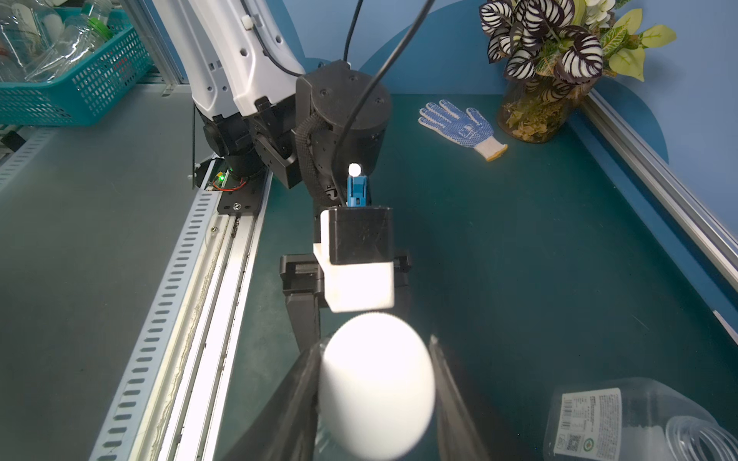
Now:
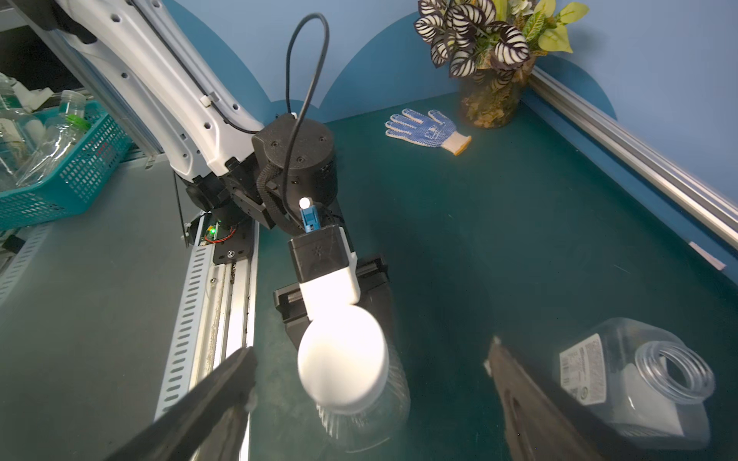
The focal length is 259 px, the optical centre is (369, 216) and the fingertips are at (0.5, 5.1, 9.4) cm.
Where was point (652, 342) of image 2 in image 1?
[689, 418]
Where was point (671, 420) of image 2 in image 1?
out of view
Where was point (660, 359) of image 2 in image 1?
[696, 439]
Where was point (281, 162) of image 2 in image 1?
[329, 115]
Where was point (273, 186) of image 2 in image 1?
[308, 142]
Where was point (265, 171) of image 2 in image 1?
[309, 120]
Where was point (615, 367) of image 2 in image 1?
[637, 430]
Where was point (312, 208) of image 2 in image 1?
[363, 178]
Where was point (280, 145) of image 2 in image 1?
[330, 95]
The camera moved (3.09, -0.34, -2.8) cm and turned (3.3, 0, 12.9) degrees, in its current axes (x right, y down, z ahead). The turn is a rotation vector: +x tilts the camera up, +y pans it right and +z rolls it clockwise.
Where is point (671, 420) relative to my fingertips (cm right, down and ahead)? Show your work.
Match in image 1: out of view, so can't triangulate
Depth by eye ≈ 19.8 cm
Right of the camera ≈ 23.0 cm
Down from the camera ≈ 14.7 cm
Offset = (right, down, depth) - fingertips = (23.0, 14.7, 19.8) - (0.5, 5.1, 9.4) = (22.5, 9.6, 10.4) cm
Between the fingers? no
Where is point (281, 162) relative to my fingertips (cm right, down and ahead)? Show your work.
Match in image 1: (329, 115)
Lens distortion: small
With the camera's turn undone = (329, 115) rotated by (-3.3, 0, -12.9) degrees = (310, 143)
Disparity in x = 310 - 281 = 29 px
Pixels from centre = 310 - 369 = -59 px
Depth = (focal length · move right - pixels from centre · move ahead) / disparity = (259 · 3.09 - (-59) · (-2.8)) / 29 = (800.31 - 165.2) / 29 = 635.11 / 29 = 21.9 cm
Right of the camera ≈ -7.5 cm
Down from the camera ≈ -4.2 cm
Offset = (right, down, depth) - fingertips = (-7.5, -4.2, 21.9) - (0.5, 5.1, 9.4) = (-8.0, -9.3, 12.5) cm
Between the fingers? no
